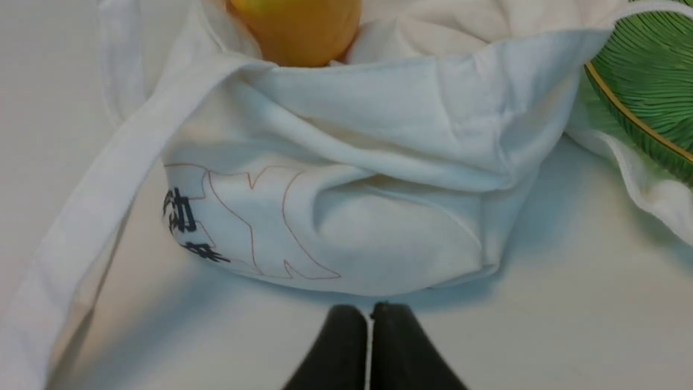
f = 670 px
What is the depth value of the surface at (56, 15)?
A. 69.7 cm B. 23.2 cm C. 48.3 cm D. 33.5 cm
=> C. 48.3 cm
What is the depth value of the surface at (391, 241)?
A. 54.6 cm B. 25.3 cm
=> B. 25.3 cm
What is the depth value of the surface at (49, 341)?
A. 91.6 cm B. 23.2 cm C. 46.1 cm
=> B. 23.2 cm
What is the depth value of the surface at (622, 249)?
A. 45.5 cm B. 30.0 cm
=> B. 30.0 cm
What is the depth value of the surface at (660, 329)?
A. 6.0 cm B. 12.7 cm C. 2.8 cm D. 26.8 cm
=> D. 26.8 cm
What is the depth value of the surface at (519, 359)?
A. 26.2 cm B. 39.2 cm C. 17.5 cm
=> A. 26.2 cm
